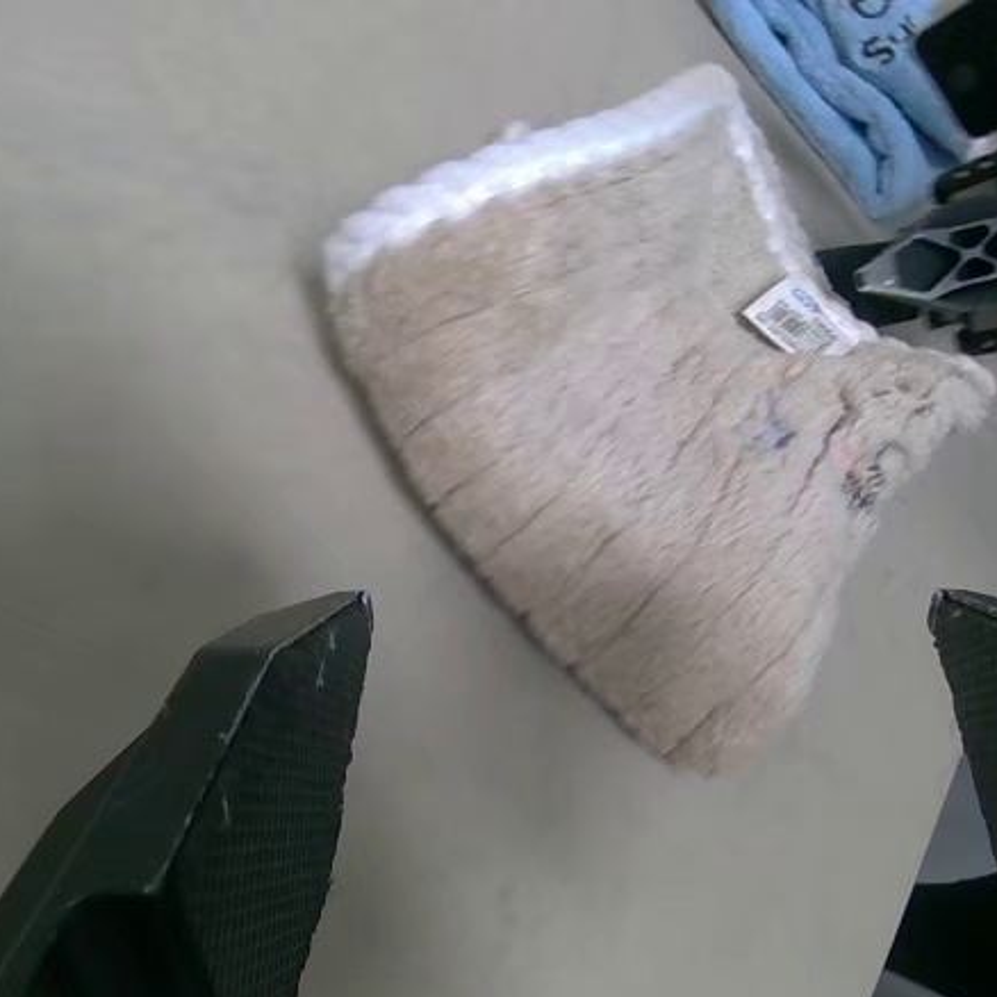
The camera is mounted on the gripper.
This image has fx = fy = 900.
If I poke the fluffy towel at (x=665, y=483) on its right side, will it slide toward the centre of the photo?
yes
After a vertical flip of this frame, where would the fluffy towel at (x=665, y=483) appear: left or right?
right
